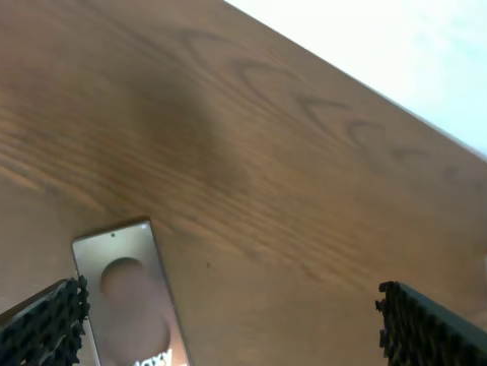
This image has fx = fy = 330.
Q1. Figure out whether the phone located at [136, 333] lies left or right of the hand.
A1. Left.

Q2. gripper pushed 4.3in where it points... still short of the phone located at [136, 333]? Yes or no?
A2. Yes.

